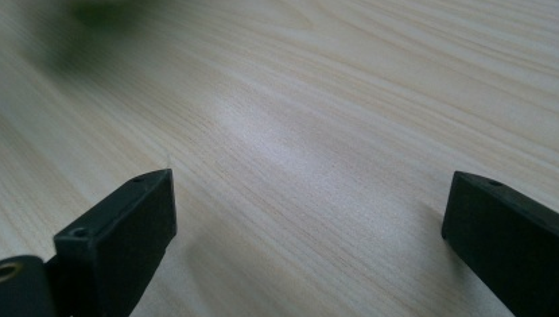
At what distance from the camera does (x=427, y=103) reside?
12.4 centimetres

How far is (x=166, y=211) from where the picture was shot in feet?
0.272

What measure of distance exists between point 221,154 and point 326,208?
0.048 metres

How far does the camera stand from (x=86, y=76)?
15.0cm

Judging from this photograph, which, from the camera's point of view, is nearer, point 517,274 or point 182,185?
point 517,274

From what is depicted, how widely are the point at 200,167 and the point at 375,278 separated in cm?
7.6

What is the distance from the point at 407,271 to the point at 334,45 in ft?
0.353

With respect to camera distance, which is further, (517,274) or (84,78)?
(84,78)

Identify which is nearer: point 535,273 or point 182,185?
point 535,273

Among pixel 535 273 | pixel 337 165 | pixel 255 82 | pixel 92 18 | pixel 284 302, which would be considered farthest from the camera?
pixel 92 18

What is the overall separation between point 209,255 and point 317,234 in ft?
0.125

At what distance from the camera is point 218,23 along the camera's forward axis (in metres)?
0.161

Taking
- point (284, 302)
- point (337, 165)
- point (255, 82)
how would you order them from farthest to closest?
1. point (255, 82)
2. point (337, 165)
3. point (284, 302)

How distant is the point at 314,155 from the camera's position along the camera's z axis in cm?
11.7

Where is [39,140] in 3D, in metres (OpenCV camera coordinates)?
(-0.109, -0.008, 0.132)

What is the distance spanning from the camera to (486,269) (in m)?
0.069

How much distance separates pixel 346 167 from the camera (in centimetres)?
11.3

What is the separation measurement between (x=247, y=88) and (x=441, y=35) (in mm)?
99

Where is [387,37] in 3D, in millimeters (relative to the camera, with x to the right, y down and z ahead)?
(54, -61, 146)

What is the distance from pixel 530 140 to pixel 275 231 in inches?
4.07

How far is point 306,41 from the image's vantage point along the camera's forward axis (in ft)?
0.487

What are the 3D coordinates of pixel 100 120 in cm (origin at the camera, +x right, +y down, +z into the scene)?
(-8.3, -1.7, 13.5)

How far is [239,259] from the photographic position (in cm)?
10.0
